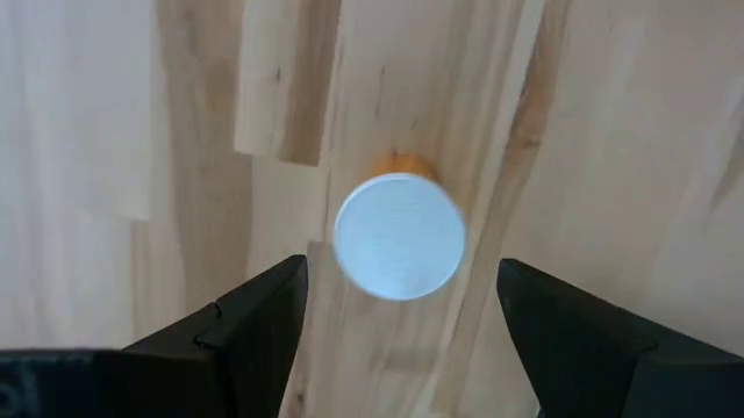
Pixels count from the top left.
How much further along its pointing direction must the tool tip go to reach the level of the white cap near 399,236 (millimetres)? 23 mm
